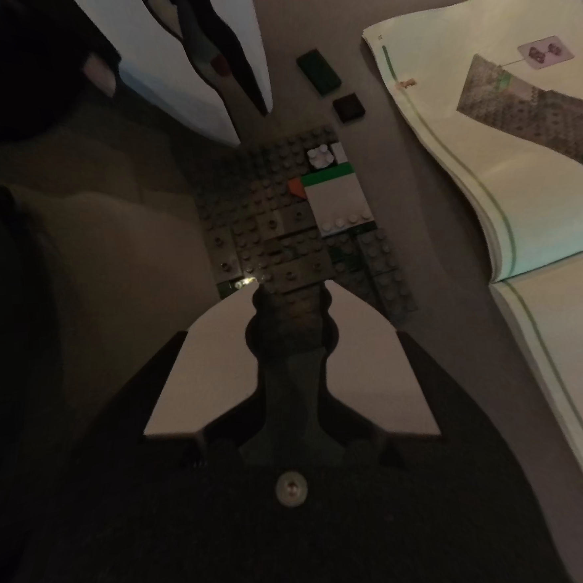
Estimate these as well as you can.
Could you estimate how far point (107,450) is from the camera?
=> around 58 millimeters
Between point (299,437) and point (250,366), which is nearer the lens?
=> point (250,366)
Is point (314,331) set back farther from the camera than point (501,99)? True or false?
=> false
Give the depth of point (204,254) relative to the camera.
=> around 160 millimeters
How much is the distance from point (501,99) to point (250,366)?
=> around 224 millimeters
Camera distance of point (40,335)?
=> around 150 millimeters
